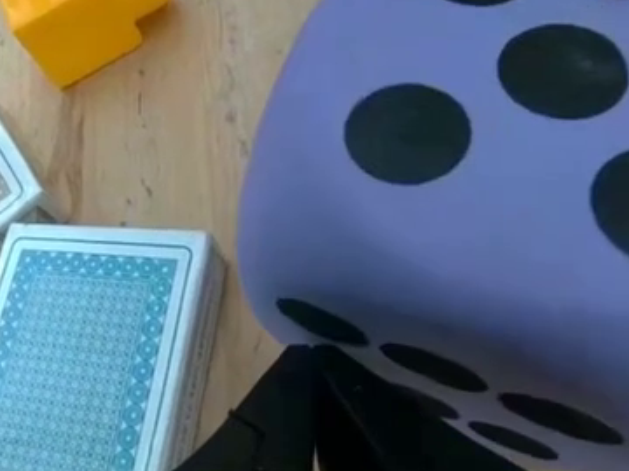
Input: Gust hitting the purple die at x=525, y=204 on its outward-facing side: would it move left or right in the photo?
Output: Left.
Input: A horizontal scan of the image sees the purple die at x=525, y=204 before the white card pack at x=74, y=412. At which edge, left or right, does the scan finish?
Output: Left.
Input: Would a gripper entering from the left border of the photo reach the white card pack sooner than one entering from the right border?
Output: Yes.
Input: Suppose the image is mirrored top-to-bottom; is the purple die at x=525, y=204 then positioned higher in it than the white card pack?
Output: No.
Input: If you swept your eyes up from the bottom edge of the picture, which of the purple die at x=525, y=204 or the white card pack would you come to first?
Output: The white card pack.
